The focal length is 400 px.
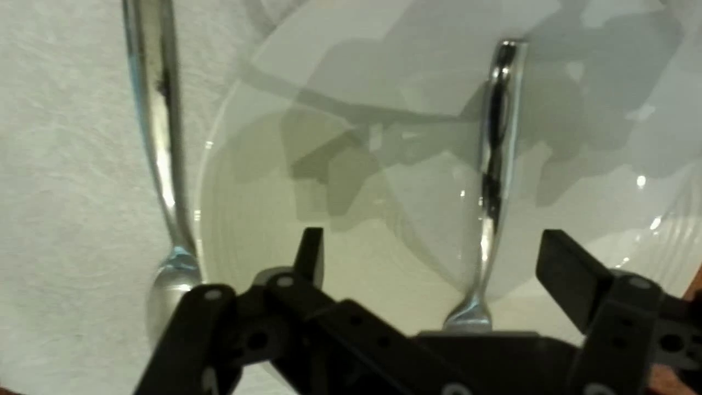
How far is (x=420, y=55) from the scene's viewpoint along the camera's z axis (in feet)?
0.515

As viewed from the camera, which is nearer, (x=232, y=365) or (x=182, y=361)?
(x=182, y=361)

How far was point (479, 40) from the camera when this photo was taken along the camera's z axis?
0.156 m

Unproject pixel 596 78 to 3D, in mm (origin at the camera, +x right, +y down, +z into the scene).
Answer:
(97, -48, 161)

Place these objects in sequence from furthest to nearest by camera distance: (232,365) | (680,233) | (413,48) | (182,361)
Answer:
(680,233), (413,48), (232,365), (182,361)

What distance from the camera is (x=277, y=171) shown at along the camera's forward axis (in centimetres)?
16.7

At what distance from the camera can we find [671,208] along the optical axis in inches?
6.88

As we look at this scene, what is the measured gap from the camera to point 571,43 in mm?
155

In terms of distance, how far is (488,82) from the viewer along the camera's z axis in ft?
0.539

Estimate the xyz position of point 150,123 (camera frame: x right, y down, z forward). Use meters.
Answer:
(-0.084, -0.031, 0.166)

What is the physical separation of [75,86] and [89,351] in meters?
0.136

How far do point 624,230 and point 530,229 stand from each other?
41 millimetres

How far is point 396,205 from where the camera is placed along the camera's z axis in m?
0.183

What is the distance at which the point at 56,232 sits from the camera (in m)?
0.184

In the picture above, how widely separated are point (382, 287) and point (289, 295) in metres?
0.095

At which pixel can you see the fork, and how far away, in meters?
[497,136], 0.173 meters

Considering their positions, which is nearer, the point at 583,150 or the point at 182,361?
the point at 182,361

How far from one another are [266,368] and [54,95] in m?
0.159
